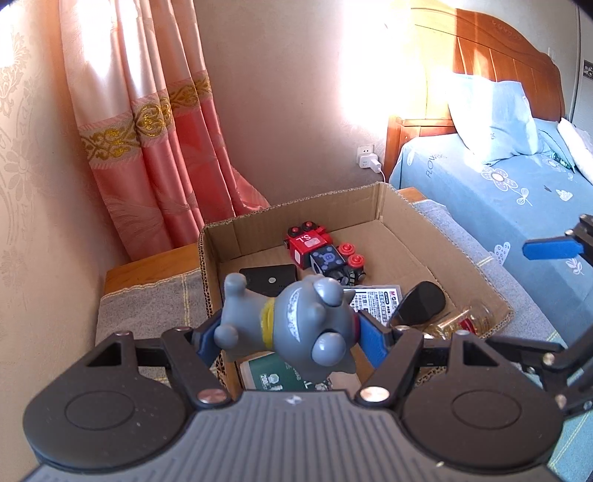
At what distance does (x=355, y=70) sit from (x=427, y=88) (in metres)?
0.29

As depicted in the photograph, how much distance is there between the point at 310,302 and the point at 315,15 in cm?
106.0

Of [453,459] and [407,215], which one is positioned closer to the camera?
[453,459]

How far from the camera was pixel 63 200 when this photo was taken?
286mm

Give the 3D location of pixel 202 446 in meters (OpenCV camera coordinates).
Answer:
(-0.018, 0.039, 0.042)

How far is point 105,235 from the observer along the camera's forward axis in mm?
406

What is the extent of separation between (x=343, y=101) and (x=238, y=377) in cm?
107.8

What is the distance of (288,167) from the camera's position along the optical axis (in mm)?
1091

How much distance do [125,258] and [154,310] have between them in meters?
0.24

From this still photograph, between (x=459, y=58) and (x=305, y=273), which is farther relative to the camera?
(x=459, y=58)

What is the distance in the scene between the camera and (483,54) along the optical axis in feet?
2.67

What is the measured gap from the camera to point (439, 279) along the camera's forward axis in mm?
291

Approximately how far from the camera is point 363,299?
0.27 metres

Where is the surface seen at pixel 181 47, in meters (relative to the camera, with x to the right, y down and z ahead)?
(-0.221, -0.396, 0.405)

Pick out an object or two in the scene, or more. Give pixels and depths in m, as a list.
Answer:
- plug (367, 159): 1.164 m
- open cardboard box (408, 208): 0.324 m
- wooden bedside cabinet (148, 267): 0.368 m

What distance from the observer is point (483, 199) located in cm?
64.9

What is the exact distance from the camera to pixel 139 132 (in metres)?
0.35

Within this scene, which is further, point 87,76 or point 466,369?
point 87,76
